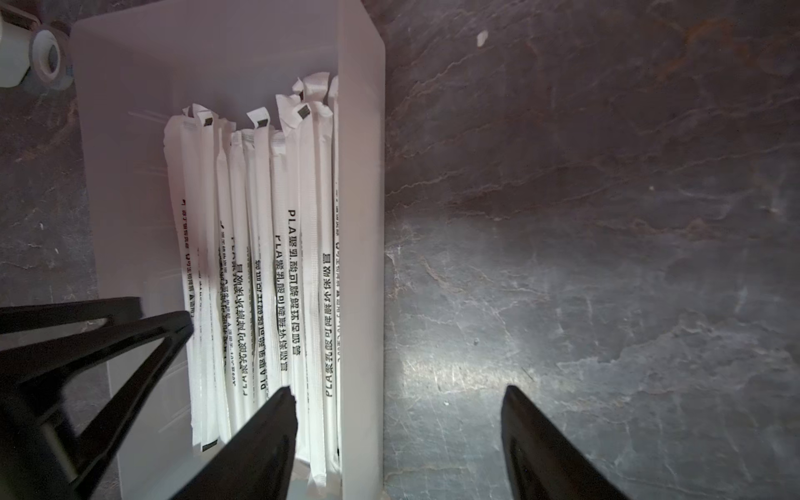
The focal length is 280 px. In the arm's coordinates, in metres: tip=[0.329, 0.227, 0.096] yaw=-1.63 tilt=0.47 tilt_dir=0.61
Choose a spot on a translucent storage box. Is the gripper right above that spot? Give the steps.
Translucent storage box: at (162, 56)
Where the gripper would land: (437, 319)
Gap right in the image ≈ -0.182 m
Gap up in the image ≈ 0.158 m
Image right, in the arm's axes = (cos(yaw), sin(yaw)) = (cos(-1.63), sin(-1.63)) = (-0.059, -0.998)
Image up, in the arm's axes = (-sin(yaw), cos(yaw)) = (0.998, -0.059)
Move = gap right · image right + gap up · image up = -0.182 · (-0.059, -0.998) + 0.158 · (0.998, -0.059) = (0.168, 0.172) m
Goal = tip + move = (0.329, 0.227) + (0.168, 0.172) = (0.497, 0.399) m
Length of the move = √(0.168² + 0.172²) = 0.240 m
Lined up (within 0.02 m)? 0.240 ≥ 0.02, so no
